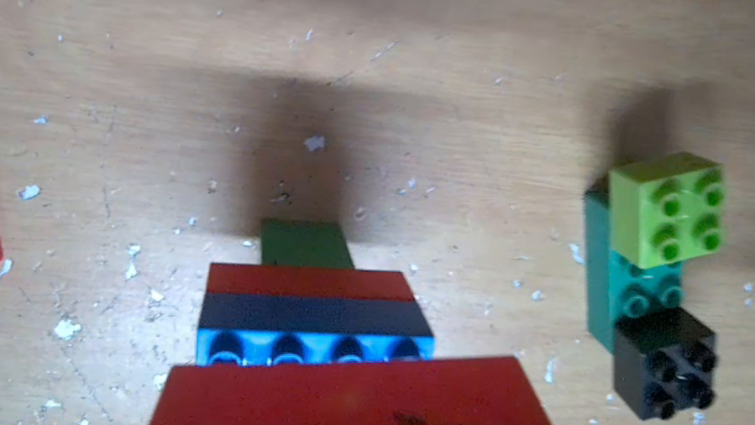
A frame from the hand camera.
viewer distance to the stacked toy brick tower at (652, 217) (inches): 8
